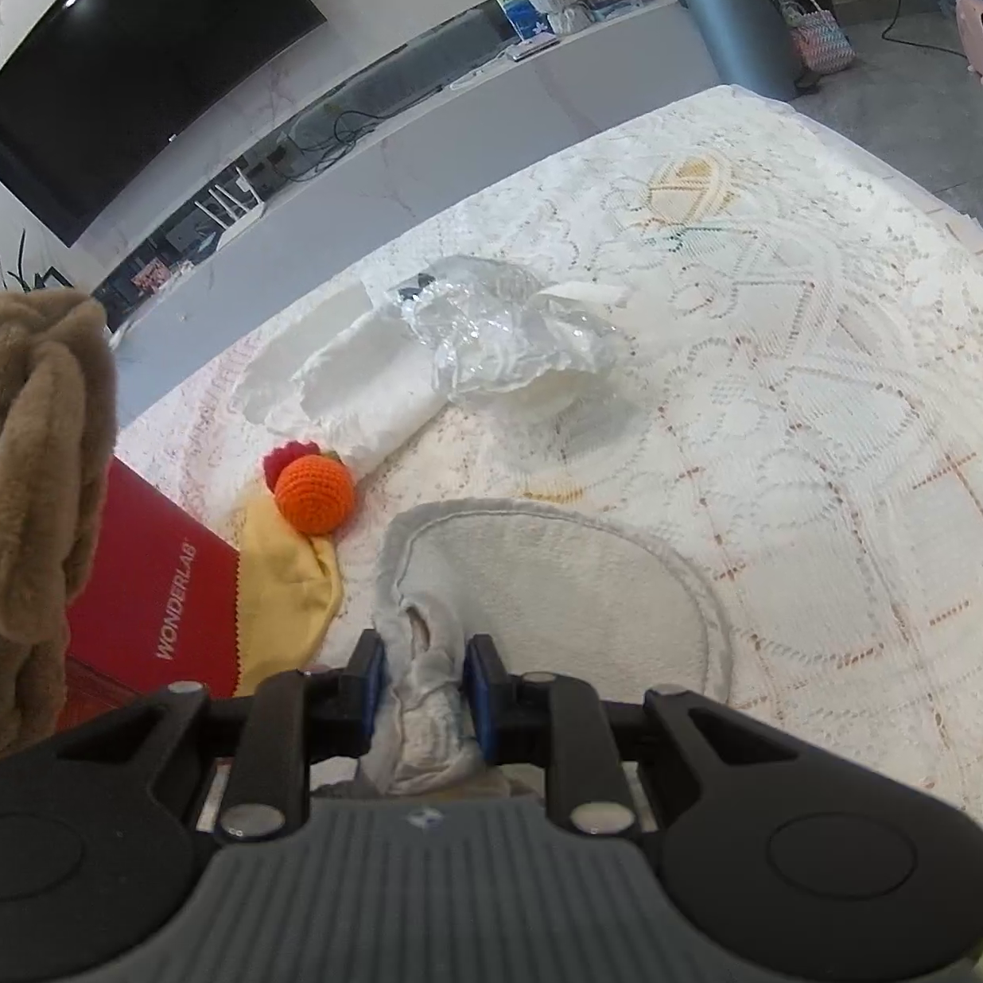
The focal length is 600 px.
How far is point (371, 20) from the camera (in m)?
1.34
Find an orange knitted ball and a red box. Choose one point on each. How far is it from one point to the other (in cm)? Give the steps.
Orange knitted ball: at (316, 496), depth ≈ 30.0 cm
Red box: at (153, 600), depth ≈ 25.6 cm
Offset across the image ≈ 8.7 cm
Depth offset = 30.0 − 25.6 = 4.4 cm
Total distance = √(offset across the image² + depth offset²) = √(8.7² + 4.4²) = 9.7 cm
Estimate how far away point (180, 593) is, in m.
0.27
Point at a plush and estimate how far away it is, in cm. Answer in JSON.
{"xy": [13, 480], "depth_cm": 9.9}
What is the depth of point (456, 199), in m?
1.59
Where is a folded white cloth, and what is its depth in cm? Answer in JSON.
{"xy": [351, 401], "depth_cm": 33.7}
